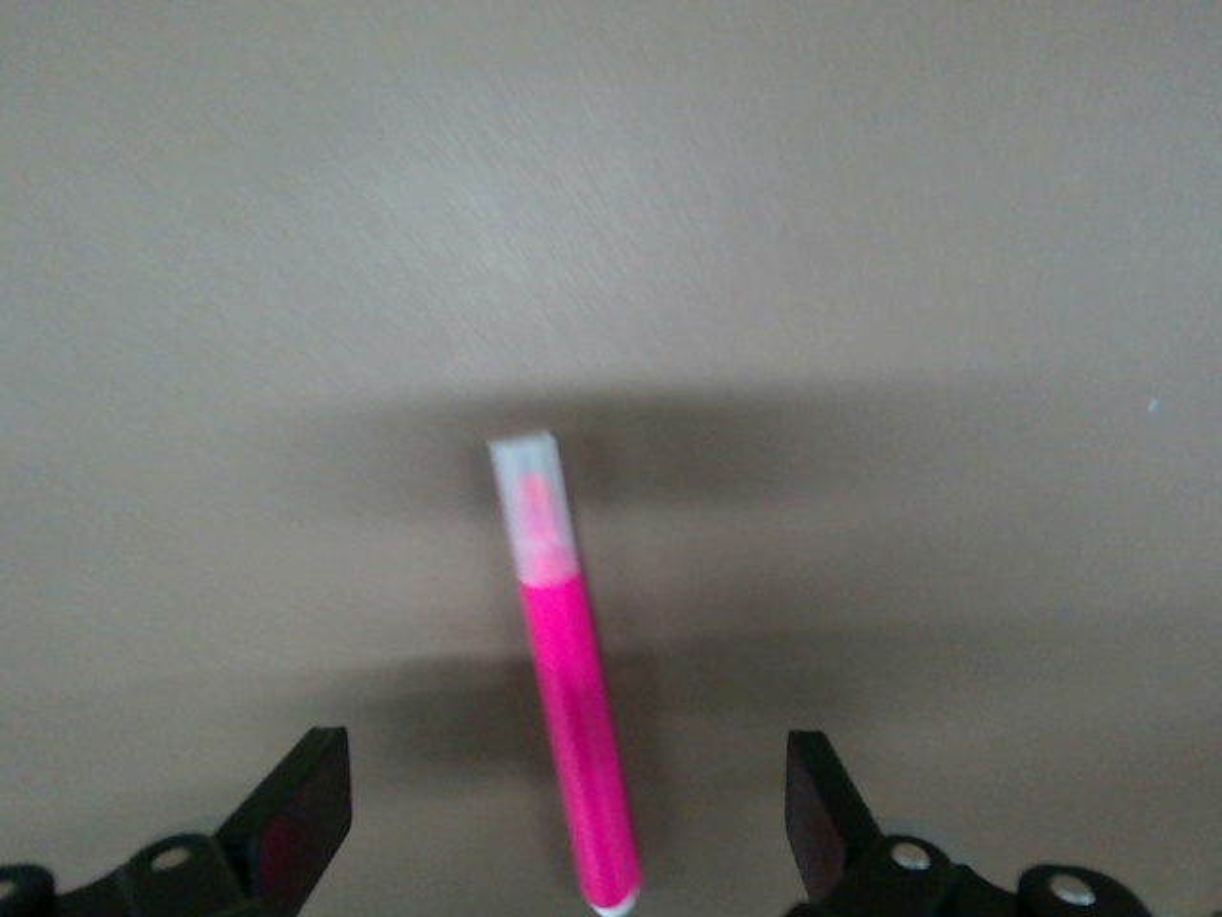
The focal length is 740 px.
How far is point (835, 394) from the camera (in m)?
0.184
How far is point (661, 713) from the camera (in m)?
0.199
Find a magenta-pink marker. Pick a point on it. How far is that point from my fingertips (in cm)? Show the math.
Where the fingertips would meet: at (570, 746), depth ≈ 16.4 cm
Magenta-pink marker: at (571, 705), depth ≈ 18.8 cm
Ahead = object depth − fingertip depth = 18.8 − 16.4 = 2.4 cm
Right of the fingertips ≈ -0.1 cm
Down from the fingertips ≈ -0.1 cm
Distance = √(ahead² + right² + down²) = √(2.4² + (-0.1)² + (-0.1)²) = 2.4 cm
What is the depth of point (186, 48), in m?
0.166
